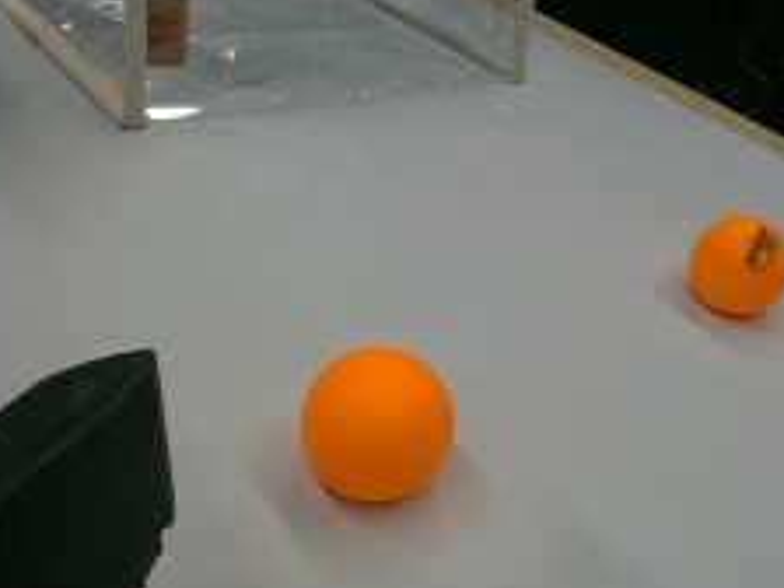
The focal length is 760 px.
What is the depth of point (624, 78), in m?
0.528
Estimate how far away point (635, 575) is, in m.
0.204
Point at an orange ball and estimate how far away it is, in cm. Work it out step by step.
Location: (376, 404)
Edges: (378, 348), (378, 502)
Size in pixels = 502 - 348 = 154 px
True size ~ 3.9 cm
Depth = focal length * true size / size in pixels = 760 * 3.9 / 154 = 19.2 cm
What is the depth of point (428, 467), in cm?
19.4
